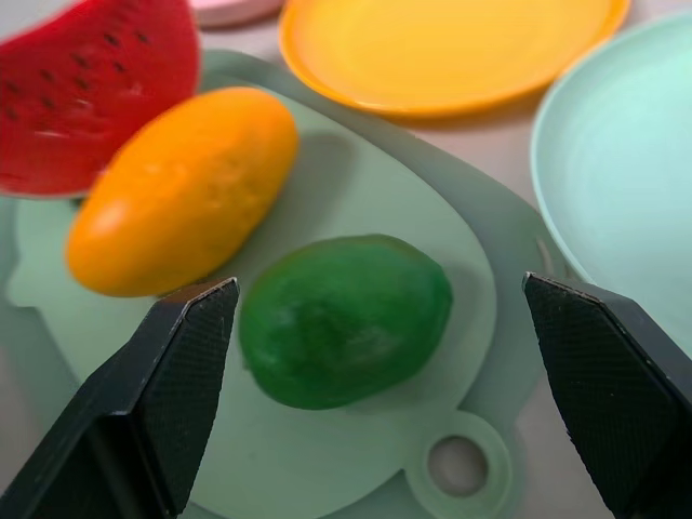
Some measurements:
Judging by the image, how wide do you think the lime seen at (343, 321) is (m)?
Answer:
~0.069 m
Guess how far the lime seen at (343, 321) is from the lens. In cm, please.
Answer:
~12.1 cm
